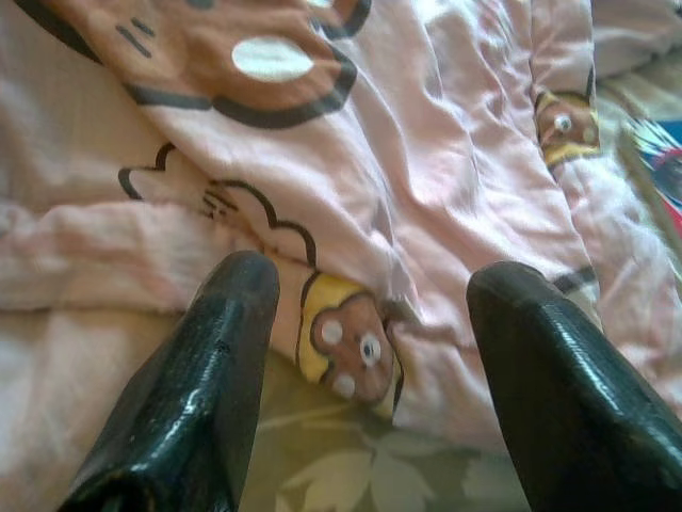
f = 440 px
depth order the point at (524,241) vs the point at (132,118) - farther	point at (524,241)
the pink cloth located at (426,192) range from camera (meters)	0.24
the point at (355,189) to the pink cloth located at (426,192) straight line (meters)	0.05
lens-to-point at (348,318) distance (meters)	0.19
